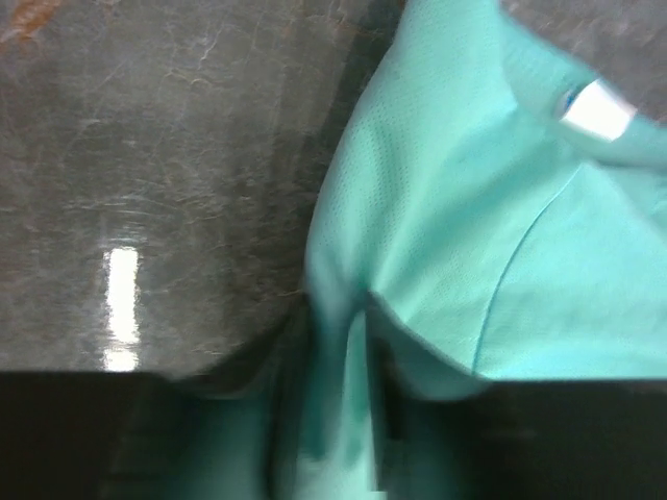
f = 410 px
(1) By how much, and which way, is the white tag off to the side of the gripper? Answer in a sentence.
Solution: In the left-right direction, the white tag is displaced from the claw by 10.4 cm right.
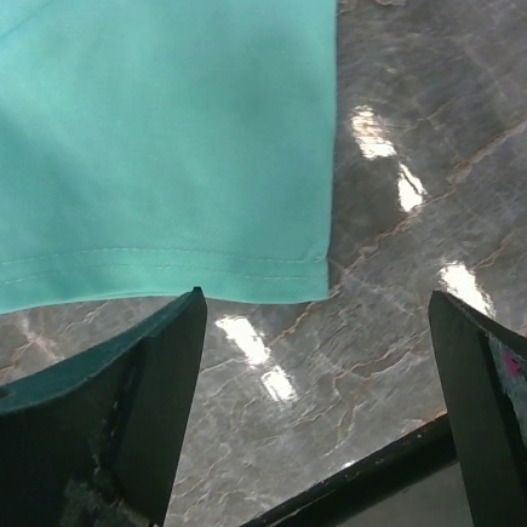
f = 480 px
(2) By how much, and which way, is the teal cloth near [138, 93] off to the side of the gripper? Answer in a sentence.
Solution: In the left-right direction, the teal cloth is displaced from the claw by 6.1 cm left.
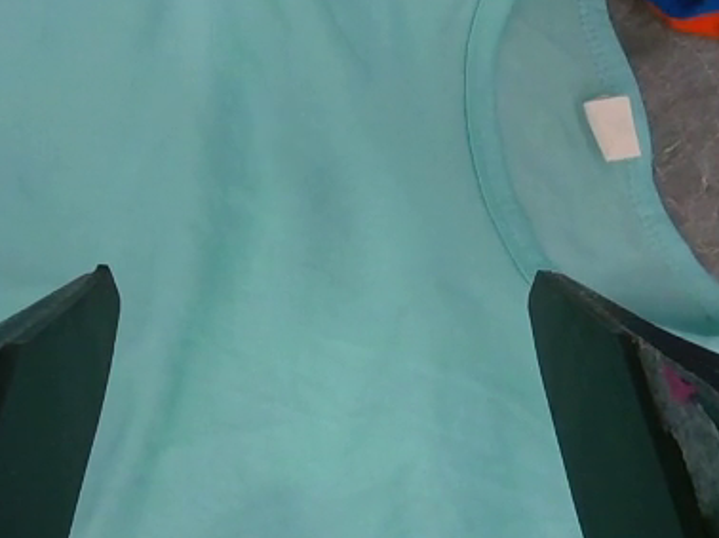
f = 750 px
(3) By how much, and which way, is the white tag off to the side of the gripper? Answer in a sentence.
Solution: In the left-right direction, the white tag is displaced from the claw by 11.6 cm right.
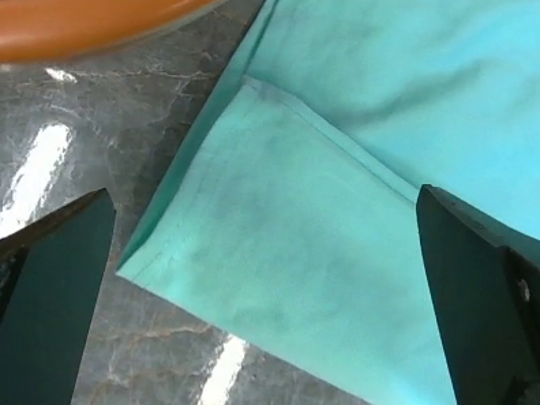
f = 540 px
(4) By how much, and which way, is the teal cloth near [477, 32] off to the side of the gripper? Answer in a sentence.
Solution: In the left-right direction, the teal cloth near [477, 32] is displaced from the claw by 11.2 cm right.
